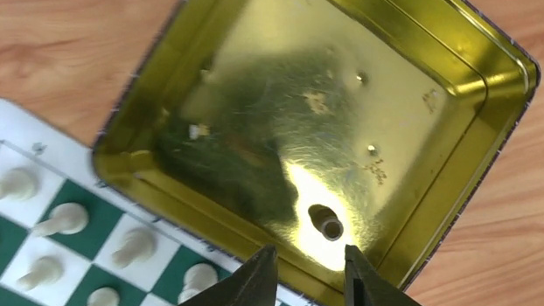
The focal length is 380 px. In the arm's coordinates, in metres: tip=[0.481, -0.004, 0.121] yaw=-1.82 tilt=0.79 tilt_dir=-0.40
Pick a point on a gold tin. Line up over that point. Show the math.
Gold tin: pixel (317, 114)
Where the gripper would land: (293, 222)
Gap right in the image: about 0.015 m
Gap up in the image: about 0.067 m
Image right, in the arm's axes = (cos(yaw), sin(yaw)) = (cos(-1.82), sin(-1.82)) = (-0.247, -0.969)
Image up, in the arm's axes = (-sin(yaw), cos(yaw)) = (0.969, -0.247)
Move = gap right * image right + gap up * image up = 0.015 * (-0.247, -0.969) + 0.067 * (0.969, -0.247) = (0.061, -0.031) m
New position = tip + move = (0.481, -0.004) + (0.061, -0.031) = (0.542, -0.035) m
Length of the move = sqrt(0.061^2 + (-0.031)^2) = 0.068 m
Lined up already (within 0.02 m)? 0.068 >= 0.02, so no
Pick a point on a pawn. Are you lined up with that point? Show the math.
Pawn: pixel (67, 220)
Where the gripper would land: (293, 222)
Gap right in the image: about -0.130 m
Gap up in the image: about 0.004 m
Image right, in the arm's axes = (cos(yaw), sin(yaw)) = (cos(-1.82), sin(-1.82)) = (-0.247, -0.969)
Image up, in the arm's axes = (-sin(yaw), cos(yaw)) = (0.969, -0.247)
Move = gap right * image right + gap up * image up = -0.130 * (-0.247, -0.969) + 0.004 * (0.969, -0.247) = (0.036, 0.125) m
New position = tip + move = (0.481, -0.004) + (0.036, 0.125) = (0.517, 0.121) m
Length of the move = sqrt(0.036^2 + 0.125^2) = 0.130 m
Lined up (within 0.02 m)? 0.130 >= 0.02, so no
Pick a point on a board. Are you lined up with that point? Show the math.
Board: pixel (8, 141)
Where the gripper would land: (293, 222)
Gap right in the image: about -0.159 m
Gap up in the image: about 0.048 m
Image right, in the arm's axes = (cos(yaw), sin(yaw)) = (cos(-1.82), sin(-1.82)) = (-0.247, -0.969)
Image up, in the arm's axes = (-sin(yaw), cos(yaw)) = (0.969, -0.247)
Move = gap right * image right + gap up * image up = -0.159 * (-0.247, -0.969) + 0.048 * (0.969, -0.247) = (0.086, 0.142) m
New position = tip + move = (0.481, -0.004) + (0.086, 0.142) = (0.567, 0.138) m
Length of the move = sqrt(0.086^2 + 0.142^2) = 0.166 m
Lined up (within 0.02 m)? 0.166 >= 0.02, so no
